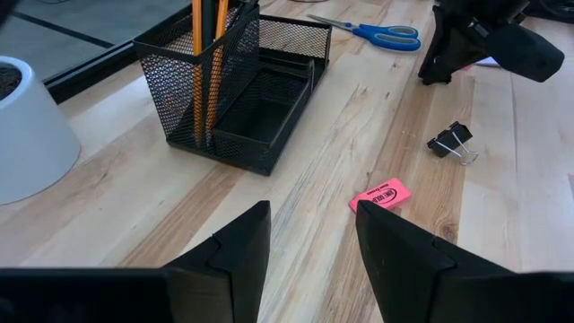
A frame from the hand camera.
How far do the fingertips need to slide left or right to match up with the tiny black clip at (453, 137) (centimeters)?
right: 14.0 centimeters
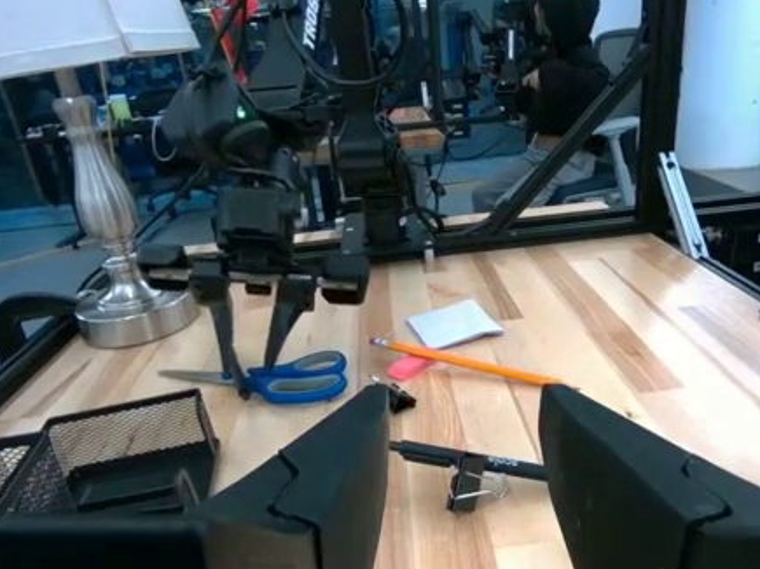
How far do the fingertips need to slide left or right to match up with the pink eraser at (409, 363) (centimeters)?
left: 1.7 centimeters
